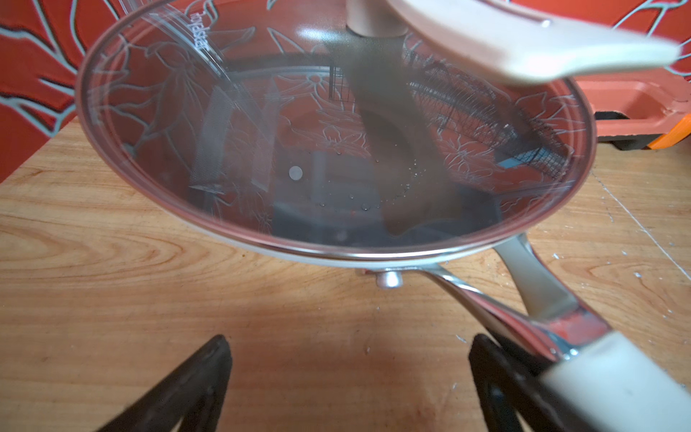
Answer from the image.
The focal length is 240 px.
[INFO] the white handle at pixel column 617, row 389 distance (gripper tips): 7.6 centimetres.
